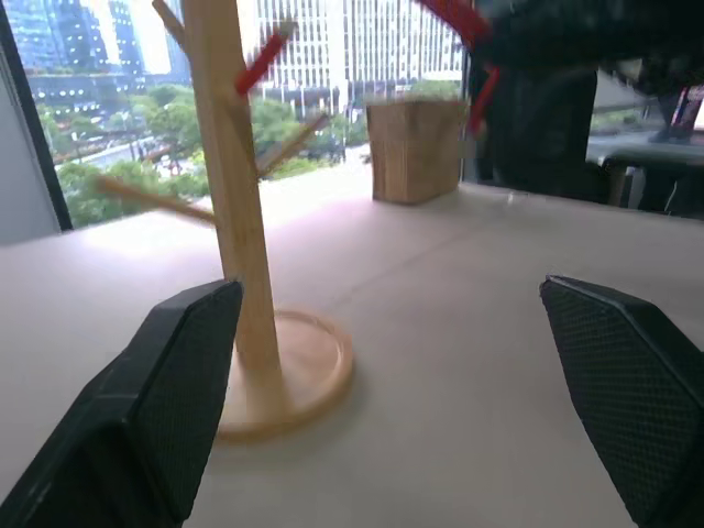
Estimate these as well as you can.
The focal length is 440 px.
(1) What's the depth of the stand @ (237,220) in this frame in cm? Leave out the unit.
Solution: 21.8
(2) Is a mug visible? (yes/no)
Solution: No.
(3) depth of pixel (259,454)
[cm] Leave out the unit.
Solution: 22.5
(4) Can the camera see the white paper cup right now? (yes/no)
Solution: No.
